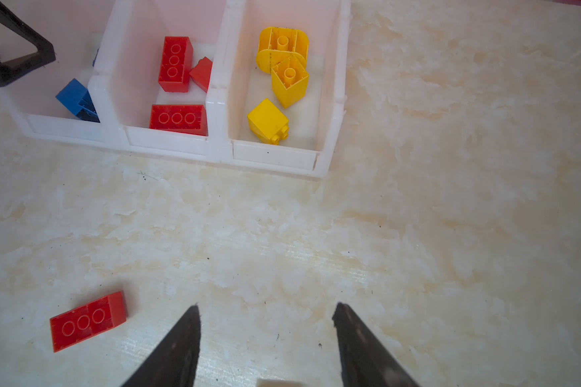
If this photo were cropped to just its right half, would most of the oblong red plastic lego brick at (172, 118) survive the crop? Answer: no
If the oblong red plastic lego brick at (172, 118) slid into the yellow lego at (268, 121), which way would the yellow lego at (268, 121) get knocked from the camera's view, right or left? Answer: right
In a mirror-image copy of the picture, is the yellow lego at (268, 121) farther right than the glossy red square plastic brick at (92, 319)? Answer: no
